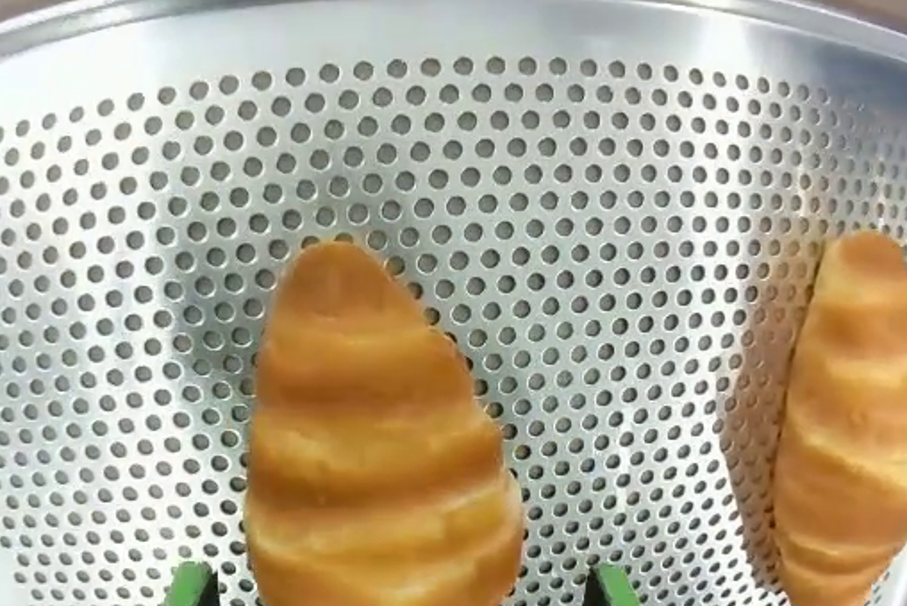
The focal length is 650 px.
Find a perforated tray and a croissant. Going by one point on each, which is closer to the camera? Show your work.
Perforated tray: at (607, 163), depth: about 15.4 cm
Croissant: at (382, 499), depth: about 13.2 cm
Depths: 13.2 < 15.4
Closer to the camera: croissant
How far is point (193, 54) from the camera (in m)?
0.135
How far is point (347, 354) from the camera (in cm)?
13.2
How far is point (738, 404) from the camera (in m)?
0.184
